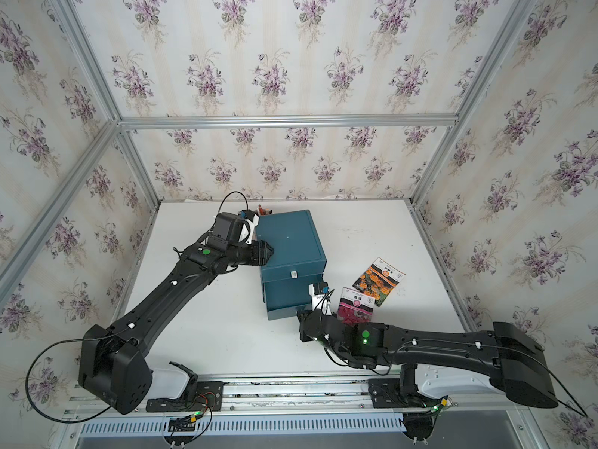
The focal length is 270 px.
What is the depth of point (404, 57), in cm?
84.5
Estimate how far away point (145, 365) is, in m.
0.421
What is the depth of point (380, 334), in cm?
55.0
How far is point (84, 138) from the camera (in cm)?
82.3
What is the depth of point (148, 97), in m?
0.909
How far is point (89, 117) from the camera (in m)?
0.834
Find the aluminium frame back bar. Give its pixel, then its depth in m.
(233, 119), 0.969 m
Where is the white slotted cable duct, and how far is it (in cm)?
(385, 421), 71.4 cm
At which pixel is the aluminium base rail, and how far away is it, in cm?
(280, 393), 76.3 cm
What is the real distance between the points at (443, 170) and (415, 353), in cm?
85.3
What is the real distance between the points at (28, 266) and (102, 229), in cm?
32.8
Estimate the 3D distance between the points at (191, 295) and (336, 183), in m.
0.875
